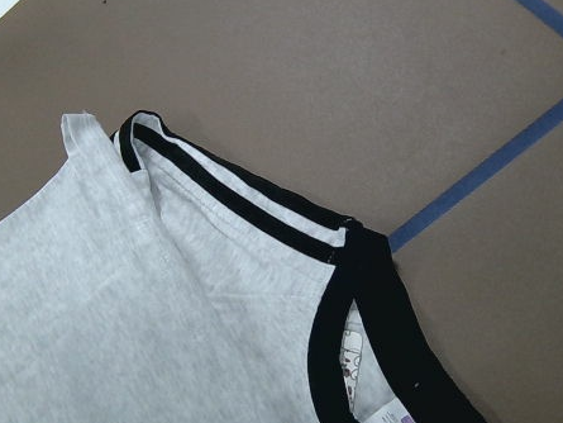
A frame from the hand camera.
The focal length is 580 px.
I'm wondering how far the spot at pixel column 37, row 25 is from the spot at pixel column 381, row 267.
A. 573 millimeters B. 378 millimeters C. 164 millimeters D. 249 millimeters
B
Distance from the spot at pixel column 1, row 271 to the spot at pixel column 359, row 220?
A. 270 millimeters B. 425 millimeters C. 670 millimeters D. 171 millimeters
A
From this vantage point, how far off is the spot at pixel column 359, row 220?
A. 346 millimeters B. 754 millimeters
A
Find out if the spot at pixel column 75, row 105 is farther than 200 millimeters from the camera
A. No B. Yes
B
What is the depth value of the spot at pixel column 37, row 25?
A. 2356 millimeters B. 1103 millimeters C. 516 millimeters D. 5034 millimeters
C
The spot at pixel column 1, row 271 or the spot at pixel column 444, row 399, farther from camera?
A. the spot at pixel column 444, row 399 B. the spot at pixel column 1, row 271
B
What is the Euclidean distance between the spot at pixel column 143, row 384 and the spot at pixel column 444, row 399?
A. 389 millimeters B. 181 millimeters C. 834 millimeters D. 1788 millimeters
B
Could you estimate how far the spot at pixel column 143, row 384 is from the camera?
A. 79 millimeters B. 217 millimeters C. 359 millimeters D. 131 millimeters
C
